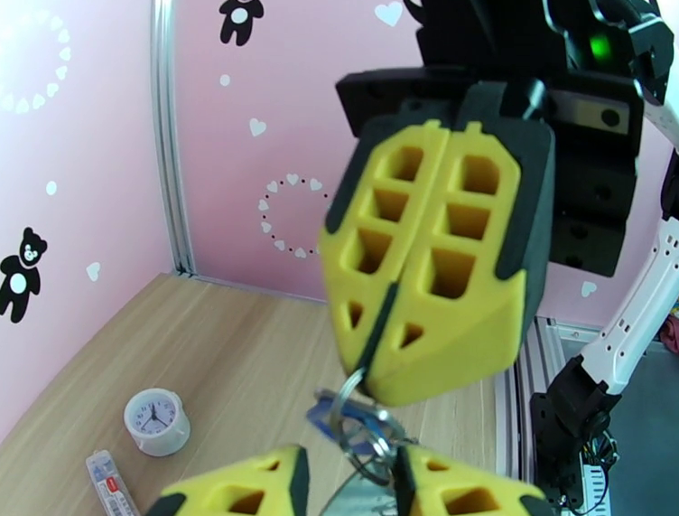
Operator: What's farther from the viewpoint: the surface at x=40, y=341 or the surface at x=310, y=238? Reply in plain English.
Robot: Of the surface at x=40, y=341 and the surface at x=310, y=238, the more distant from the viewpoint is the surface at x=310, y=238.
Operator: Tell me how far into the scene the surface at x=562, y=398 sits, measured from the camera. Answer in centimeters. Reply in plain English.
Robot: From the viewpoint of this photo, the surface at x=562, y=398 is 34.5 cm away.
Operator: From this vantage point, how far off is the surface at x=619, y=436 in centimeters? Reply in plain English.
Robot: Along the camera's viewing axis, the surface at x=619, y=436 is 39.1 cm out.
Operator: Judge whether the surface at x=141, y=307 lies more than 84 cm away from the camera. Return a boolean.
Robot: False
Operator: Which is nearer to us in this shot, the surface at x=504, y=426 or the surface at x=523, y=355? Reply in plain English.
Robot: Looking at the surface at x=504, y=426 and the surface at x=523, y=355, what sits nearer the lens is the surface at x=504, y=426.
